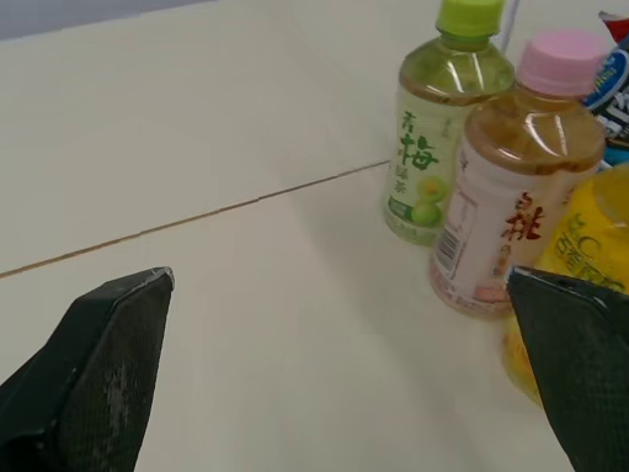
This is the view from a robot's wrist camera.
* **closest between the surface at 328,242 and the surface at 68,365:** surface at 68,365
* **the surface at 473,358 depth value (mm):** 278
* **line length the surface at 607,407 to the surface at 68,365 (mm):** 76
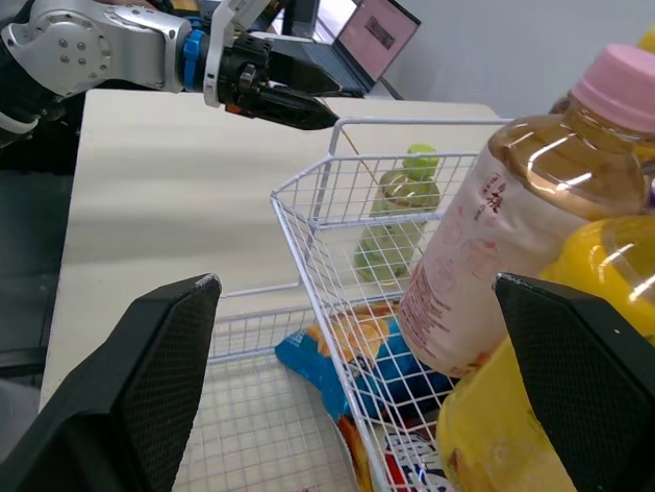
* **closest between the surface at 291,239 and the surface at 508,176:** surface at 508,176
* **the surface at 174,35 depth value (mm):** 329
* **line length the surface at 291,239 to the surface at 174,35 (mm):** 218
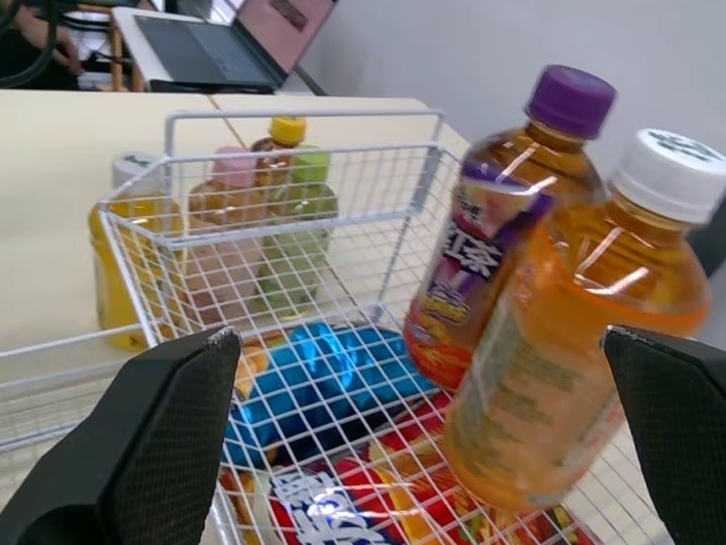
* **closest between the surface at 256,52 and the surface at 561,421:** surface at 561,421
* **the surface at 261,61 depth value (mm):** 1284
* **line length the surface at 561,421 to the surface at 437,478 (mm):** 123
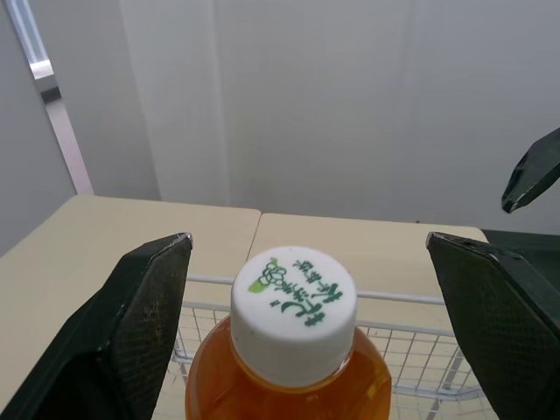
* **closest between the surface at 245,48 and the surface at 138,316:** surface at 138,316
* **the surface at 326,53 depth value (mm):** 819
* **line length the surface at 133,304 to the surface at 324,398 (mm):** 47
